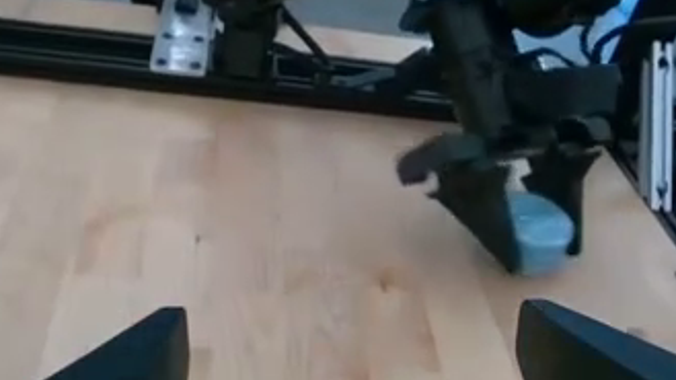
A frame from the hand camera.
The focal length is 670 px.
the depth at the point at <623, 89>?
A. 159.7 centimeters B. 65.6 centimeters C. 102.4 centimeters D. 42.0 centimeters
B
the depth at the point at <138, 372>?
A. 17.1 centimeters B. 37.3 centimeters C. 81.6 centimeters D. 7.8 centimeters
D
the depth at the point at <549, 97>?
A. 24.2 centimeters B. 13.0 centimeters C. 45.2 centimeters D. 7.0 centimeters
C
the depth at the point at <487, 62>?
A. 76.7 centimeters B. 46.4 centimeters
B
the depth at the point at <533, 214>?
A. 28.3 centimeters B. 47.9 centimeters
B
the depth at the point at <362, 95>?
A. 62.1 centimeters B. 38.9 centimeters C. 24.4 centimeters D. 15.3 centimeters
A
